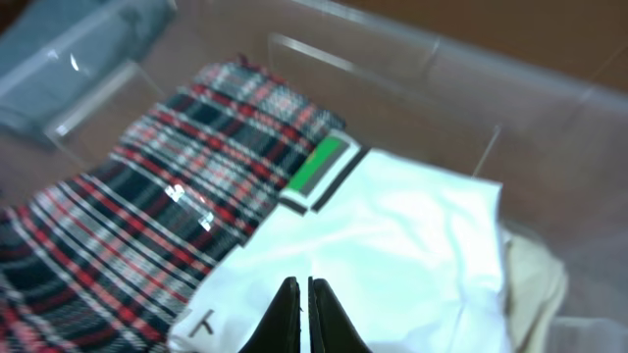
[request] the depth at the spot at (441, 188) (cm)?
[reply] Approx. 21 cm
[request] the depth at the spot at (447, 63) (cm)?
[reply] Approx. 23 cm
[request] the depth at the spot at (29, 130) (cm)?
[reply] Approx. 23 cm
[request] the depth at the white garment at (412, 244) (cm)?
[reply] Approx. 19 cm
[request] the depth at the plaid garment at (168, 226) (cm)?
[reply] Approx. 19 cm
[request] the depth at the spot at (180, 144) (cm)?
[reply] Approx. 23 cm
